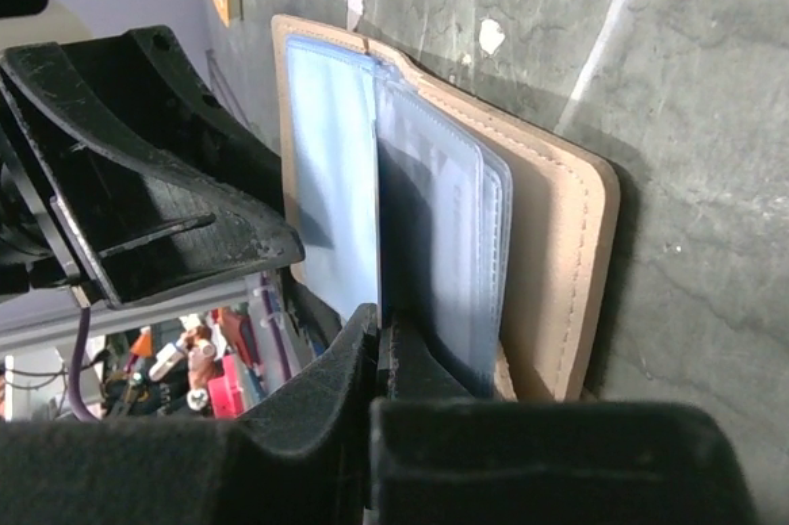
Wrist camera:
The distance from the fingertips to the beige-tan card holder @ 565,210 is 7 centimetres.
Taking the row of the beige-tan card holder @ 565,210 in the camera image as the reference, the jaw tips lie below it.
